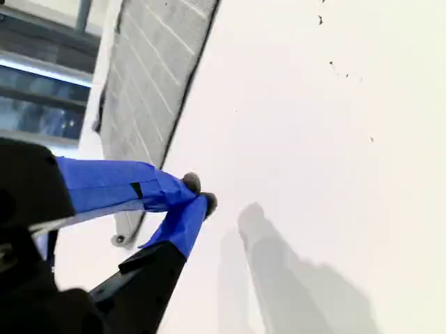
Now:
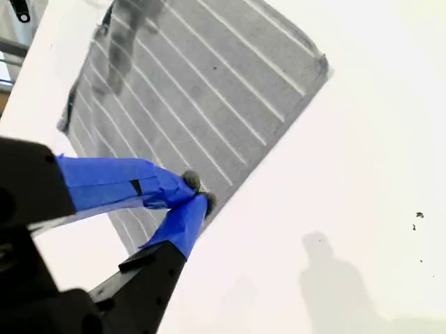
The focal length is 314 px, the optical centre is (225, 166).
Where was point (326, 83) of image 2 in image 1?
out of view
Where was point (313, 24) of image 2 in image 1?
out of view
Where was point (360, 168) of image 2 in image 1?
out of view
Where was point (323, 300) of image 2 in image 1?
[233, 171]
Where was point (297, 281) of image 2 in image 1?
[212, 161]
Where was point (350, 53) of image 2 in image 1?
out of view
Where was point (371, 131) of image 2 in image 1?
out of view
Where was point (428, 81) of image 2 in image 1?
out of view
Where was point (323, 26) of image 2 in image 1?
out of view
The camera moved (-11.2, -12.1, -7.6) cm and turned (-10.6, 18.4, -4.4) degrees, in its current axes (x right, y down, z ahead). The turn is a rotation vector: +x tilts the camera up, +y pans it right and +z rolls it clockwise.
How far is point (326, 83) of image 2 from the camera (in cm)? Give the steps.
In image 1: out of view, so can't triangulate
Depth ≈ 23.5 cm
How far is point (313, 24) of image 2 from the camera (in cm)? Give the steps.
In image 1: out of view, so can't triangulate
Depth ≈ 24.2 cm
